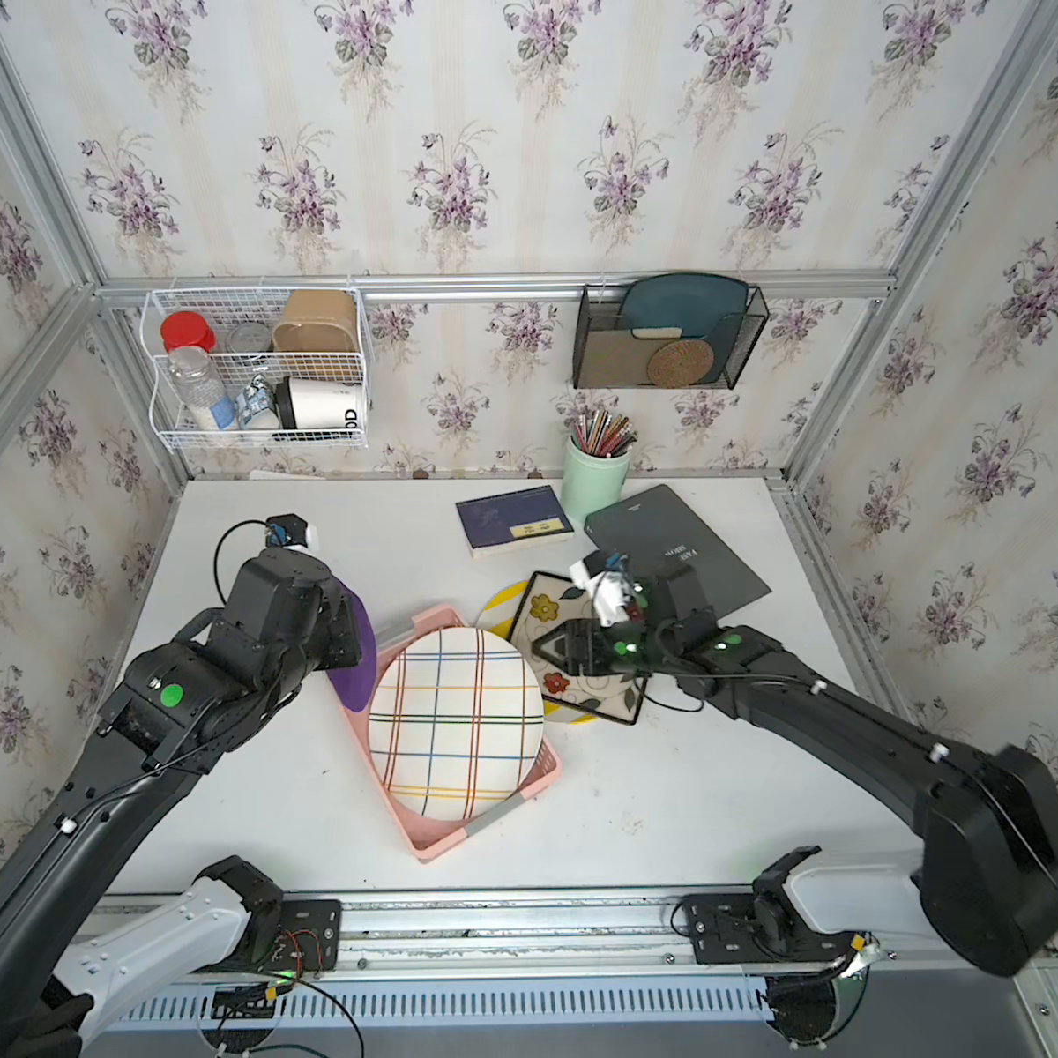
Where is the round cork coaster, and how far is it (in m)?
(676, 363), 0.996 m
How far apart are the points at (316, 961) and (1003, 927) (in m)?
0.641
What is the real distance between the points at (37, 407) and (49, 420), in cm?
2.7
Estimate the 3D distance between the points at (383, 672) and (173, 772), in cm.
52.2
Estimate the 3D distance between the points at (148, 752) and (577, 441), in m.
0.830
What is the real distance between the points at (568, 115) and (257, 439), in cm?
62.3
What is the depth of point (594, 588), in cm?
77.0
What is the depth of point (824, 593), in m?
1.085
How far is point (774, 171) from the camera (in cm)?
87.4
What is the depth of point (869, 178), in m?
0.878
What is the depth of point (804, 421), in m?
1.191
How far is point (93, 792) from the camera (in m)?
0.405
